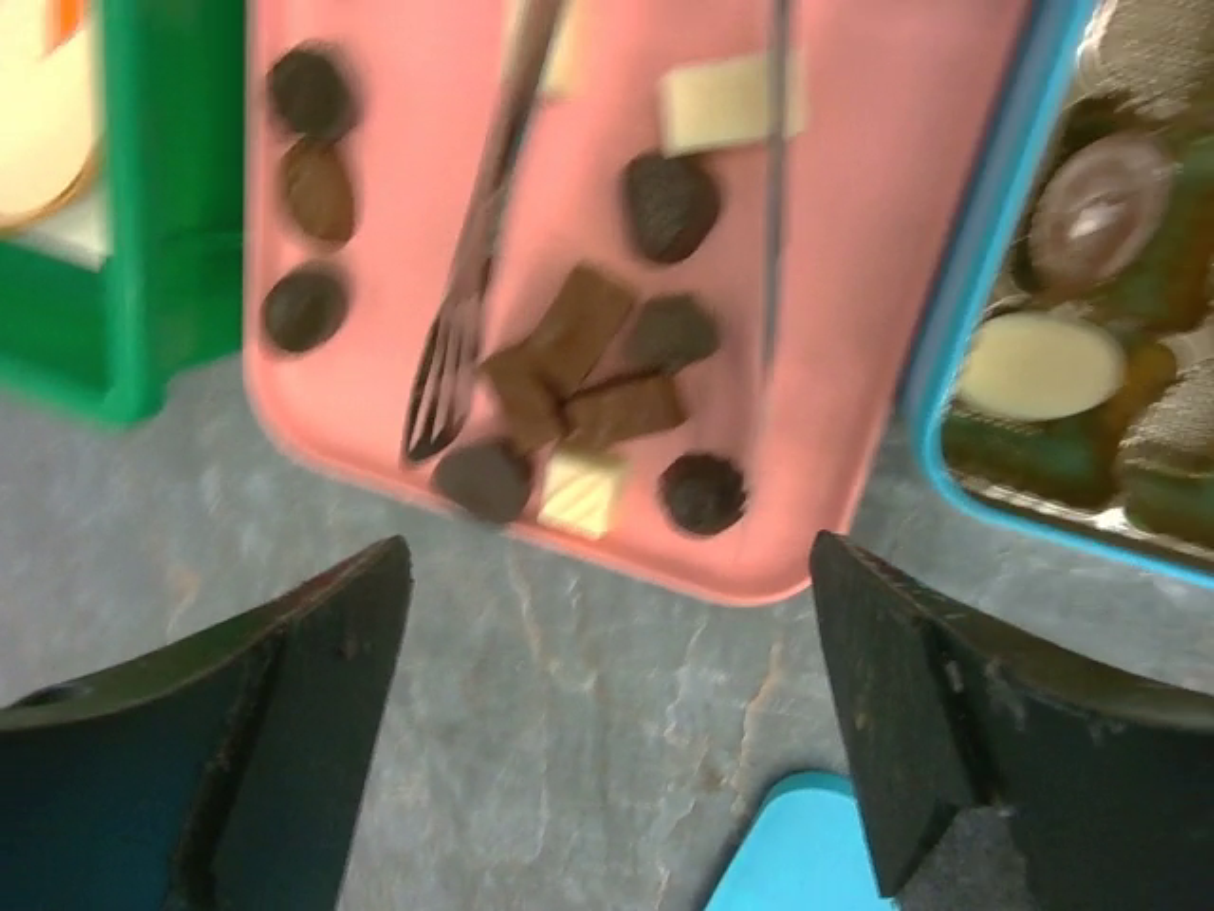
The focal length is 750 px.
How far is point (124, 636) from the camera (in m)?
0.364
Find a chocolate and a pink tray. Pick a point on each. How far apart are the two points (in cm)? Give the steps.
Chocolate: at (672, 198), depth ≈ 20.9 cm
Pink tray: at (903, 76), depth ≈ 19.6 cm
Offset across the image ≈ 6.7 cm
Depth offset = 20.9 − 19.6 = 1.3 cm
Total distance = √(offset across the image² + depth offset²) = √(6.7² + 1.3²) = 6.8 cm
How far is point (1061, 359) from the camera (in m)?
0.187
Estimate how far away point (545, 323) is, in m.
0.233
